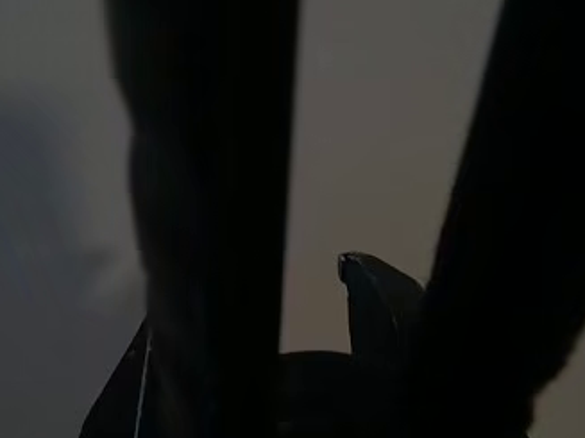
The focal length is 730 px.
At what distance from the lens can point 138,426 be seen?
75 millimetres

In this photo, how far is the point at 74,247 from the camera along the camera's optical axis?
0.210 meters

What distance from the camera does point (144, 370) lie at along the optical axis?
0.080 metres

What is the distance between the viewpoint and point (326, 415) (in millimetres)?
77

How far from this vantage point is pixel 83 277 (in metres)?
0.216

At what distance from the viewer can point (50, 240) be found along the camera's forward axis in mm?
209

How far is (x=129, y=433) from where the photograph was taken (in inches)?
2.93

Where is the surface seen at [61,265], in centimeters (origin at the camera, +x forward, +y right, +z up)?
(21.4, -6.9, -1.4)

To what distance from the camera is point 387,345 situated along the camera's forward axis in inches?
3.47

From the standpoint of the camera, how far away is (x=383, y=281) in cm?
10.1

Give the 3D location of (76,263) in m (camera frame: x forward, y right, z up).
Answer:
(0.213, -0.065, -0.013)
